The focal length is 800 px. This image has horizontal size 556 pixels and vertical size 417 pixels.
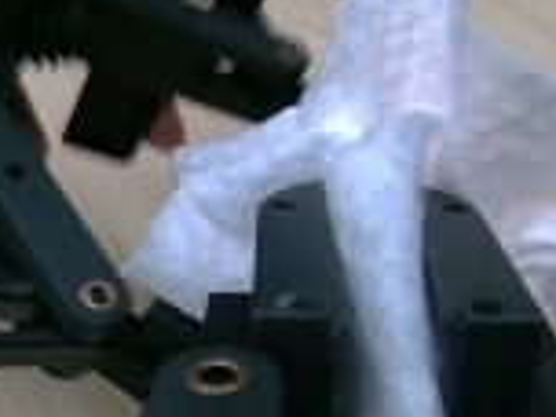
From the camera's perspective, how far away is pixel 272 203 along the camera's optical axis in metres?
0.098

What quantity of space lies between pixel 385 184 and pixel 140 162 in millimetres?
226

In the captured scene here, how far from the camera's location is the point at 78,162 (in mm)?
310

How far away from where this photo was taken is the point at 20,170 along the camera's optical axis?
127 millimetres

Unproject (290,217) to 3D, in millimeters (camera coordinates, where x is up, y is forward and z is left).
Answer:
(-1, 94, -2)

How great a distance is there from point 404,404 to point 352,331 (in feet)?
0.033

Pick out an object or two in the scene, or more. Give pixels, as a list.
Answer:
- white wipe (422,118)

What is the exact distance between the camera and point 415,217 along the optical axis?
92 mm

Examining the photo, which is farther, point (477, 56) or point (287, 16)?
point (287, 16)

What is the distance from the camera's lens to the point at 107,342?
124 millimetres

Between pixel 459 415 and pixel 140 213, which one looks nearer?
pixel 459 415

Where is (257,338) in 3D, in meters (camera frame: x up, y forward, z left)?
(-0.012, 0.075, 0.002)

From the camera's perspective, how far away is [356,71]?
0.125 m

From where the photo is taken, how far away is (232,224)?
0.113 metres

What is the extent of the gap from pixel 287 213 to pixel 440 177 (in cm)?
3.2

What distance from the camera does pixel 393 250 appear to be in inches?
3.45

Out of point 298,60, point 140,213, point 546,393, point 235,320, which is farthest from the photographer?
point 140,213
